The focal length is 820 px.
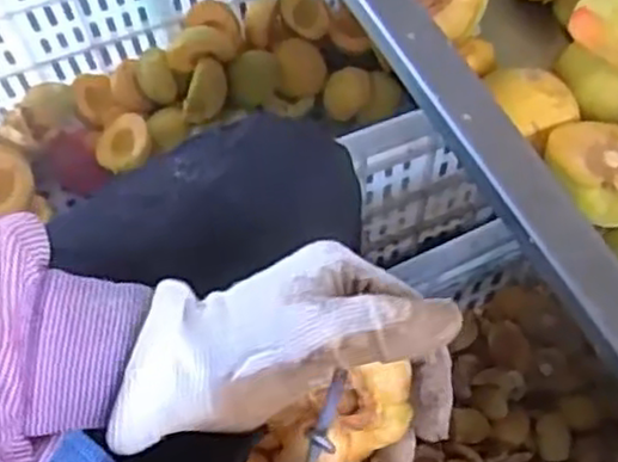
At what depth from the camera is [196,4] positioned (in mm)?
890

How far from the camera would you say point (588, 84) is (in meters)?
0.43

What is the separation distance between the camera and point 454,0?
0.44 meters

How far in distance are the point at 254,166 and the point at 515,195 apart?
117 millimetres

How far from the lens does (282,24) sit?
91.9 cm

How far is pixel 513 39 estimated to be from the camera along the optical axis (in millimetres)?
495

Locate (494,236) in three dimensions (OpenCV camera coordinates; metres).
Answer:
(0.128, 0.004, 0.556)

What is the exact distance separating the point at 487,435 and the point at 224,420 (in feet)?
1.07

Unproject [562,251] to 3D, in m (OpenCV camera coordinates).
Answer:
(0.109, 0.009, 0.344)

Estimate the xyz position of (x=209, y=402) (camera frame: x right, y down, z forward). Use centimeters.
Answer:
(-3.6, 6.3, 29.8)

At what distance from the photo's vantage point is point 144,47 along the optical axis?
910mm

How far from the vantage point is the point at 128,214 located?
359mm

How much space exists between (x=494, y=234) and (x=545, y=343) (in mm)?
110

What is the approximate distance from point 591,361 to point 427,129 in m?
0.22

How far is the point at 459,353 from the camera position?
61.1 cm

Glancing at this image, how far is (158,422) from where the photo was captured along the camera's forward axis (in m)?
0.31
